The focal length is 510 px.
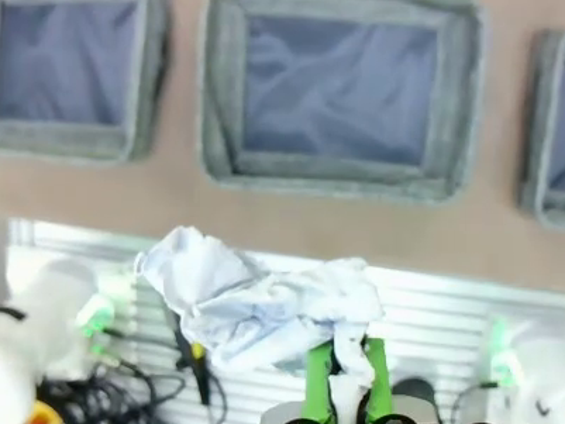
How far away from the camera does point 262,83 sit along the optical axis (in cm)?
57.8

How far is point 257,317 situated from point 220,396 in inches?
31.28

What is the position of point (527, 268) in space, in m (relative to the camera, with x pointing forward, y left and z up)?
(0.603, -0.310, -0.069)

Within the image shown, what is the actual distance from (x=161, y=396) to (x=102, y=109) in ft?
1.697

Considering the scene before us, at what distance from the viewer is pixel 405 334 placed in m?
0.799

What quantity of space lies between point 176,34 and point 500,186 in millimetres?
426

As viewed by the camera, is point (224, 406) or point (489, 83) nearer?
point (489, 83)

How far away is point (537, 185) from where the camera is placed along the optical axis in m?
0.499

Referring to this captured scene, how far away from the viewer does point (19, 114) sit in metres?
0.624

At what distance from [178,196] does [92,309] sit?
303 mm

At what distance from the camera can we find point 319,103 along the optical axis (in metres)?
0.579

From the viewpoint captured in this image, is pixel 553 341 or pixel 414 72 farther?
pixel 553 341

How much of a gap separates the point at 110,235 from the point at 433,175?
1.669ft

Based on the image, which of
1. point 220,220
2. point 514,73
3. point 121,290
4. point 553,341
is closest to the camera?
point 514,73

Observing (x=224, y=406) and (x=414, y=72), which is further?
(x=224, y=406)

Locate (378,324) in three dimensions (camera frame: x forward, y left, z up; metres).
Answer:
(0.802, -0.152, -0.179)

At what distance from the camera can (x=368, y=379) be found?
12.0 centimetres

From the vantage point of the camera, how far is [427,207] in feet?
1.969

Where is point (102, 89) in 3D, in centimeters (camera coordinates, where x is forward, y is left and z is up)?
(60.2, 22.4, 15.2)

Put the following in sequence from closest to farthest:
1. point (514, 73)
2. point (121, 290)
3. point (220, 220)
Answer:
1. point (514, 73)
2. point (220, 220)
3. point (121, 290)

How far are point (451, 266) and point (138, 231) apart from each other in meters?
0.397

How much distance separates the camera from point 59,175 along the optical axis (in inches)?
25.21

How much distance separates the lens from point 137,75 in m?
0.522
